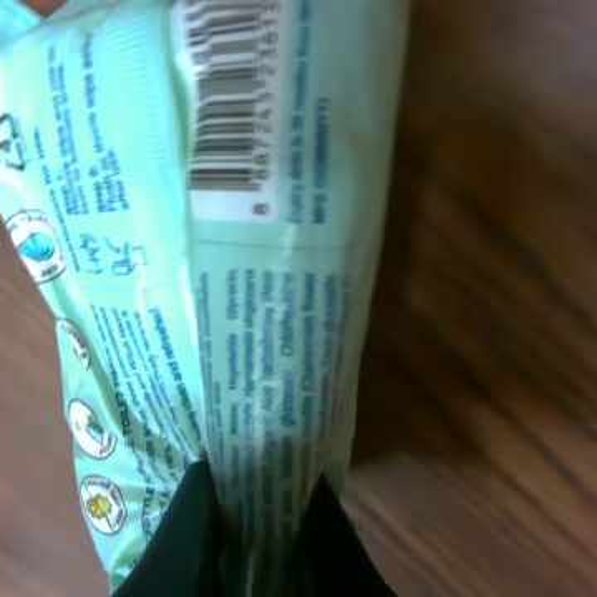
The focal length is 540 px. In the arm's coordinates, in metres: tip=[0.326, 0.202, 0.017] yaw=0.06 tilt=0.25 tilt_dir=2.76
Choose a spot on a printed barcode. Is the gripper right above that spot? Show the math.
Printed barcode: at (231, 92)
Spot straight below the gripper: (300, 416)
Gap right in the picture ≈ -0.002 m
Gap up in the picture ≈ 0.065 m
Picture right, in the arm's axes = (cos(yaw), sin(yaw)) = (cos(0.06), sin(0.06)) = (0.998, 0.060)
Picture up, in the arm's axes = (-sin(yaw), cos(yaw)) = (-0.060, 0.998)
Move = gap right × picture right + gap up × picture up = -0.002 × (0.998, 0.060) + 0.065 × (-0.060, 0.998) = (-0.006, 0.065) m
Goal = tip + move = (0.326, 0.202) + (-0.006, 0.065) = (0.320, 0.267) m
Length of the move = √((-0.006)² + 0.065²) = 0.065 m
Lined up (within 0.02 m)? 0.065 ≥ 0.02, so no
